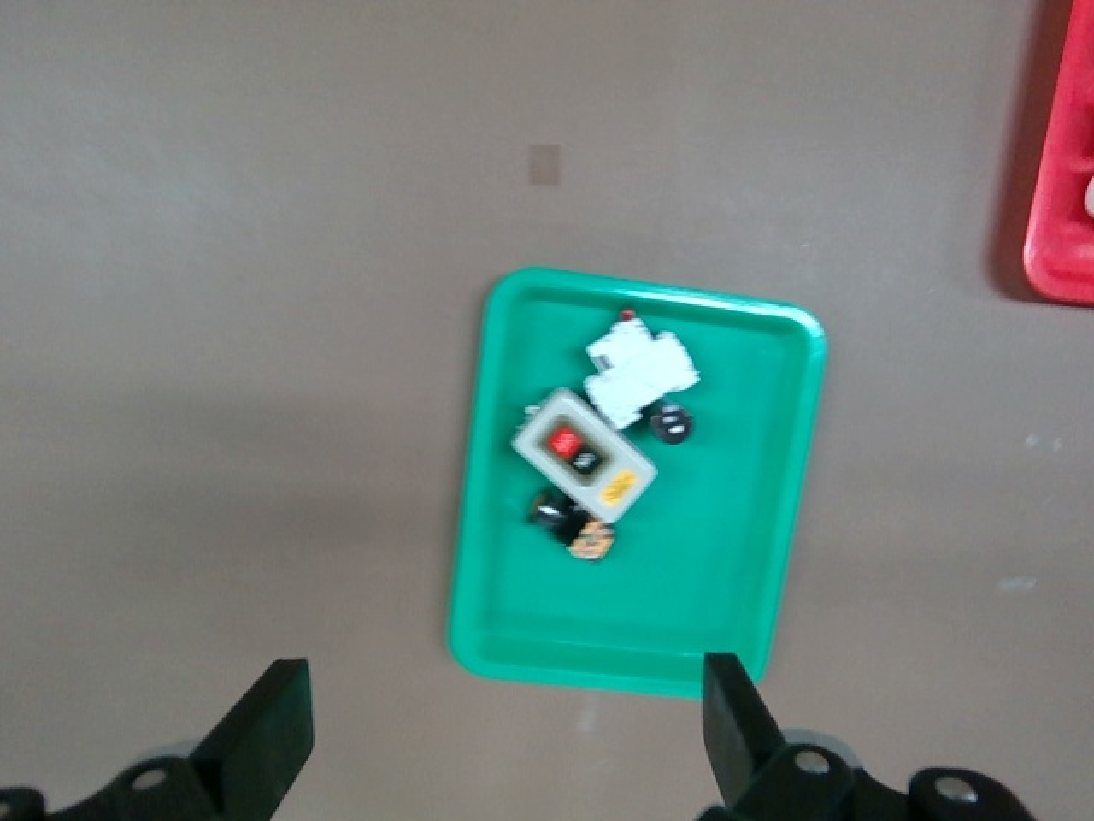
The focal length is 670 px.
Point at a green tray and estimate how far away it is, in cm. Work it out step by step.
Position in the image: (686, 589)
Edge pixels: (604, 687), (662, 286)
Apparent size = √((662 − 604)² + (687 − 286)²) = 405 px
True size ≈ 33.2 cm
Depth = focal length × true size / apparent size = 670 × 33.2 / 405 = 54.9 cm
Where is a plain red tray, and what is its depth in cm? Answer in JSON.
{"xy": [1062, 226], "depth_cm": 52.4}
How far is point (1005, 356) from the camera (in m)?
0.544
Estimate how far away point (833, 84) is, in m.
0.504
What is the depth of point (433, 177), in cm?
50.4
